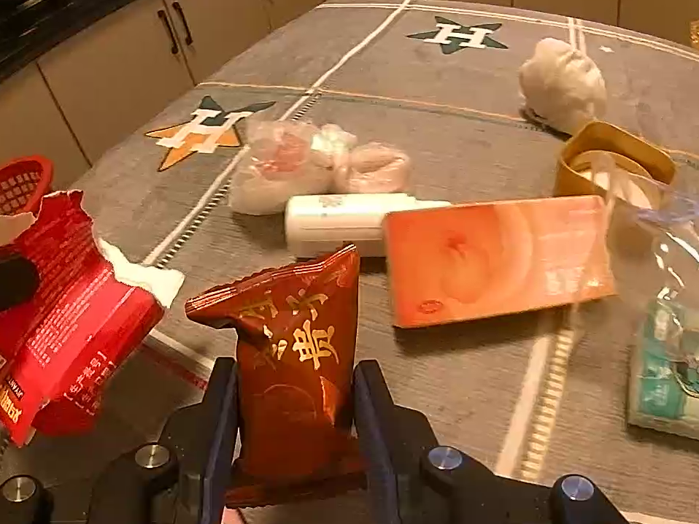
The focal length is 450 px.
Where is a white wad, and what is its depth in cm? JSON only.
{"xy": [564, 94], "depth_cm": 23.1}
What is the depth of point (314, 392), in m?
0.102
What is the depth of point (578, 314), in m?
0.166
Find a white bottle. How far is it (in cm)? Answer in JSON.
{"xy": [345, 222], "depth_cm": 20.0}
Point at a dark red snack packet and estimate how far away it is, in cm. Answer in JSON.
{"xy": [301, 357], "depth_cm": 10.4}
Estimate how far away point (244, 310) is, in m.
0.113
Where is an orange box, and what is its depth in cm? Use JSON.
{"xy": [498, 262], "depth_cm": 16.5}
